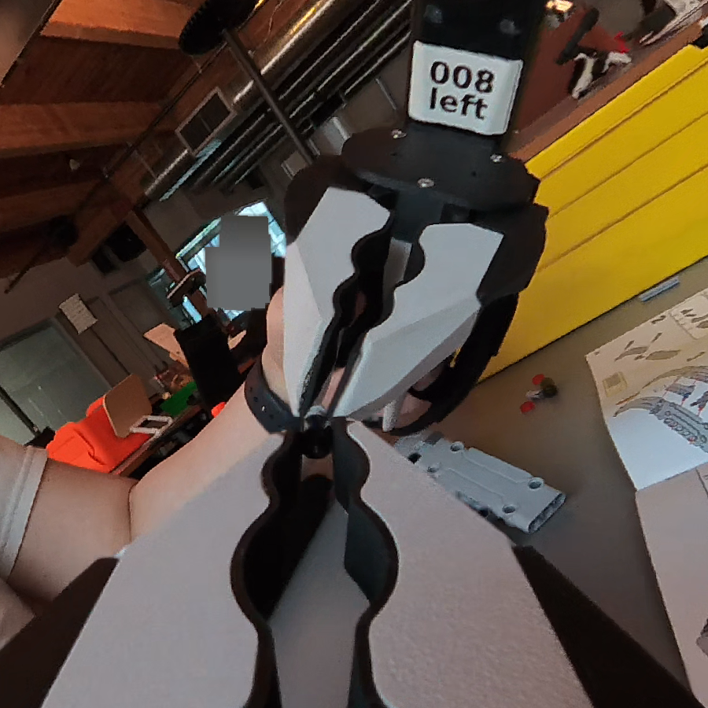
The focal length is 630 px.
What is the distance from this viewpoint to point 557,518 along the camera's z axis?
0.844 feet

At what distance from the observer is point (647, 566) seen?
0.201m

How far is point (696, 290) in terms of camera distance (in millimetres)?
393

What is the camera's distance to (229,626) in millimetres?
76

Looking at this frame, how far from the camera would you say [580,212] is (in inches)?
17.01

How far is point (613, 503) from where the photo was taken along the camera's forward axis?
244 mm

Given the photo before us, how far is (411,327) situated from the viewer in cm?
18.1

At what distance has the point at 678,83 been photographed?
0.400m
